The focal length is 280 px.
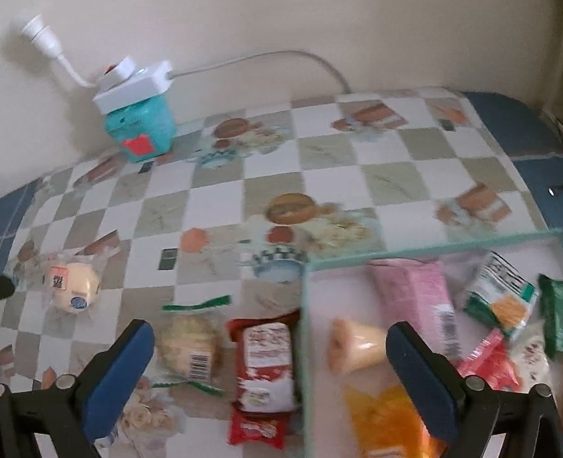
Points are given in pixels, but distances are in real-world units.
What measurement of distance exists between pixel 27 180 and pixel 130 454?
0.60 metres

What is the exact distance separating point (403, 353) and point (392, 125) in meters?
0.33

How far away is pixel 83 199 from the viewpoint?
35.9cm

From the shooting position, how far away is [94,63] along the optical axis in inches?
11.61

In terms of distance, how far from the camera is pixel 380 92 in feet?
1.22

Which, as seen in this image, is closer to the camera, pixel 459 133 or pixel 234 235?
pixel 234 235

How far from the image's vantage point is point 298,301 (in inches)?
9.04

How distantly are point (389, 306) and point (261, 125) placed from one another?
0.948 feet

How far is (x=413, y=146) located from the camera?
0.31 meters

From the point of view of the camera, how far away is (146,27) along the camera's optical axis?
0.905 ft

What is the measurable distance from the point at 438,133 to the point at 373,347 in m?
0.29

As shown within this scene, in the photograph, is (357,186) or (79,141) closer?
(357,186)

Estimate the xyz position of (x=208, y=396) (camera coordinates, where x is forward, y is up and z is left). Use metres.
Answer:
(0.192, -0.133, 0.058)

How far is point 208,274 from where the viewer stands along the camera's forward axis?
0.26 m

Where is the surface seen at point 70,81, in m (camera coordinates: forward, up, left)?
(0.308, 0.237, 0.326)

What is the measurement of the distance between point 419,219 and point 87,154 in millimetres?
539

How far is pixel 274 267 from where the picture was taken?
9.87 inches

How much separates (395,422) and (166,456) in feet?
0.59

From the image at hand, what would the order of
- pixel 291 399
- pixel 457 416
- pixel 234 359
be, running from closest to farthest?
1. pixel 457 416
2. pixel 291 399
3. pixel 234 359

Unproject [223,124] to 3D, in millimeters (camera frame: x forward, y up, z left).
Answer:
(388, 154, 84)

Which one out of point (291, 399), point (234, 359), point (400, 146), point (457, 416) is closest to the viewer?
point (457, 416)

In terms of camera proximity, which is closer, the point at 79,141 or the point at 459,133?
the point at 459,133

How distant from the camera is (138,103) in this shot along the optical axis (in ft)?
1.03
